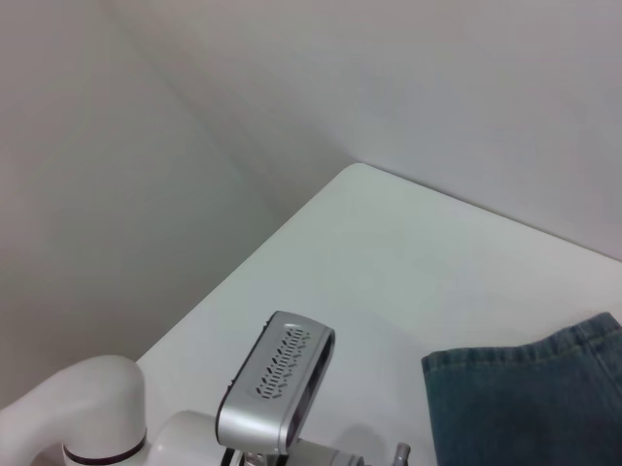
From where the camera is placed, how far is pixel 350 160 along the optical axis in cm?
91.0

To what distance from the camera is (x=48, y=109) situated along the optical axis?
1.37 meters

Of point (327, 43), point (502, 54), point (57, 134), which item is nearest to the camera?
point (502, 54)

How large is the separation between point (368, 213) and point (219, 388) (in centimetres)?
30.0

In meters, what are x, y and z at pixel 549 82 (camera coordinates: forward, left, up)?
(0.422, -0.165, 0.108)

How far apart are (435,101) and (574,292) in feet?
0.73

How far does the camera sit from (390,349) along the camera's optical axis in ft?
2.02

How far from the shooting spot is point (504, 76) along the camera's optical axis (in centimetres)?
45.7

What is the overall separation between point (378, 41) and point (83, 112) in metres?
1.07

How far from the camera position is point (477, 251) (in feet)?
2.12

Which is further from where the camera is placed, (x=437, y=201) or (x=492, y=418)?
(x=437, y=201)

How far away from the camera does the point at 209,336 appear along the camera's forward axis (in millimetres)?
797

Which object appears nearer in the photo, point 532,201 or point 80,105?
point 532,201

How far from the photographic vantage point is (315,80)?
764 millimetres

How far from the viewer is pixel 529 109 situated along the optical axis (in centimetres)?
46.5

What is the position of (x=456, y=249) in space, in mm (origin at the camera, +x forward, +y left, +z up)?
(666, -157, -18)

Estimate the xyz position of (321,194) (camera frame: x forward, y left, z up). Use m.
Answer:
(0.897, -0.006, 0.061)

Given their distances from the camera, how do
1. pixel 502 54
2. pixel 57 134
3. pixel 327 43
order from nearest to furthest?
pixel 502 54 → pixel 327 43 → pixel 57 134

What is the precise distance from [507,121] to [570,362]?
0.21 meters

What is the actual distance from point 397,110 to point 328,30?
0.11m

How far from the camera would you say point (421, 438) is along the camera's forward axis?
20.76 inches

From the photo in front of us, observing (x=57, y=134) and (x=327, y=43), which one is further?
(x=57, y=134)

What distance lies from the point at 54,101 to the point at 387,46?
3.485 feet
